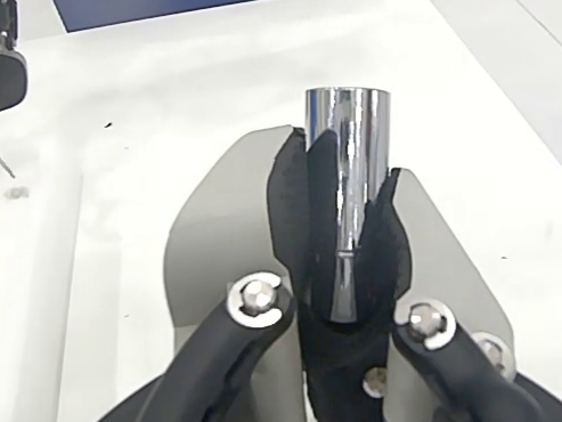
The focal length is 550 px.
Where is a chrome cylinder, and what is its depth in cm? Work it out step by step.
Location: (347, 122)
Edges: (347, 88), (347, 322)
Apparent size = 322 - 88 = 234 px
Physical size ~ 5.2 cm
Distance from the camera = focal length * physical size / apparent size = 550 * 5.2 / 234 = 12.2 cm
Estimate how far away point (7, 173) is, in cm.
40.6
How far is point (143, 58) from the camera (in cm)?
57.5
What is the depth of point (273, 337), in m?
0.085
